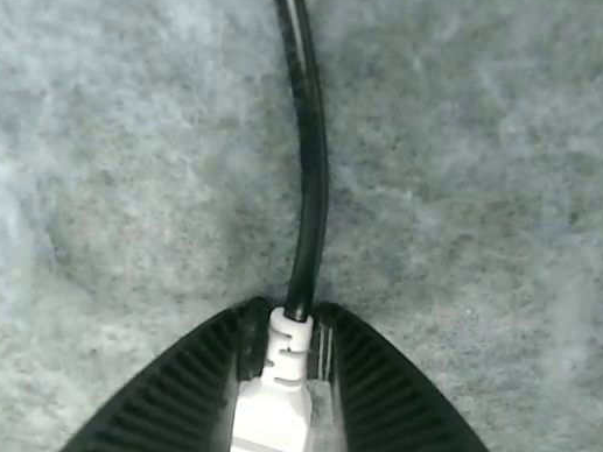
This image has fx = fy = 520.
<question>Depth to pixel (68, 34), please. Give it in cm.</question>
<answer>9.3 centimetres</answer>
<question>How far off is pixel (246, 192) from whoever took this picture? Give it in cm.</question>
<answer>10.4 centimetres</answer>
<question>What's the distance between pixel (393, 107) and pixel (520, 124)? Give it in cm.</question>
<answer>2.3 centimetres</answer>
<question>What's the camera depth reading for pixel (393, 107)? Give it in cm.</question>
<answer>9.5 centimetres</answer>
